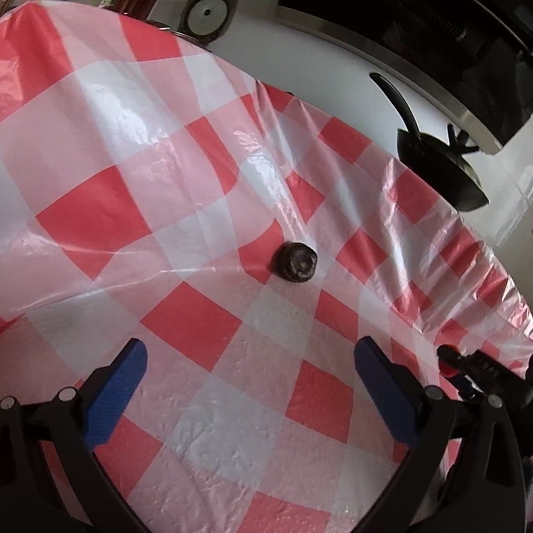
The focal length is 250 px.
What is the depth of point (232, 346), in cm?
17.1
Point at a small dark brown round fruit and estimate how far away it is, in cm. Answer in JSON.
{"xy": [295, 261], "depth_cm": 25.3}
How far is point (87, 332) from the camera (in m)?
0.124
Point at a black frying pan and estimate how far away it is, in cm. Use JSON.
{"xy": [436, 163], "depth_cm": 39.2}
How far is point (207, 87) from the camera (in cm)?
16.8
